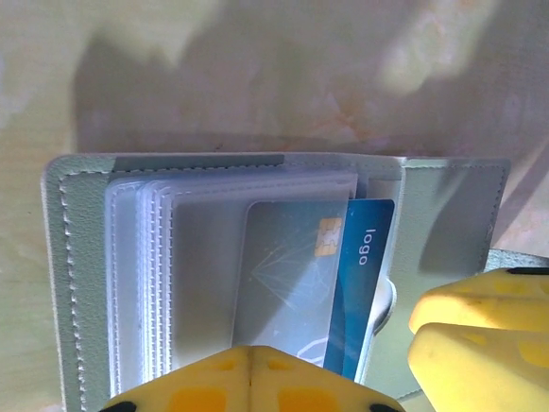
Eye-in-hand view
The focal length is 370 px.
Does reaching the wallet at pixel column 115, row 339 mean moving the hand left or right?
left
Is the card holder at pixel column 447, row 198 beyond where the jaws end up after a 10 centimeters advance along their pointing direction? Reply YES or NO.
NO.
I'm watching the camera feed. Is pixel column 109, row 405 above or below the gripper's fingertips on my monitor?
Below.
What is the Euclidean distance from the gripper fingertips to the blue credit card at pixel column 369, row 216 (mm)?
50
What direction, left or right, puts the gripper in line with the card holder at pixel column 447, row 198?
right
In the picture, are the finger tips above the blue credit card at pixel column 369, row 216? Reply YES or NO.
NO.
